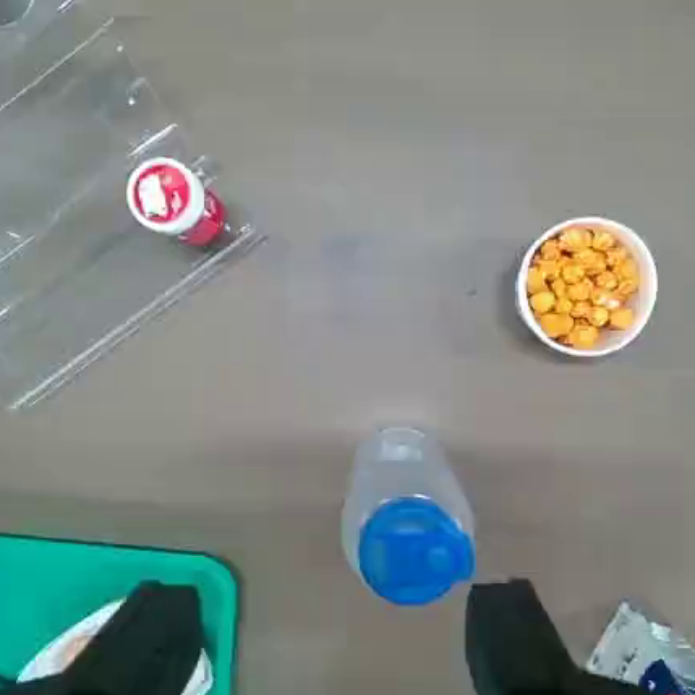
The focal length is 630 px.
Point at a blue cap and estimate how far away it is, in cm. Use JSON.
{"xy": [413, 551], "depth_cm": 36.5}
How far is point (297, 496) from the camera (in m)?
0.613
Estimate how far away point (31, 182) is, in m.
0.584
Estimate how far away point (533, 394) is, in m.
0.601
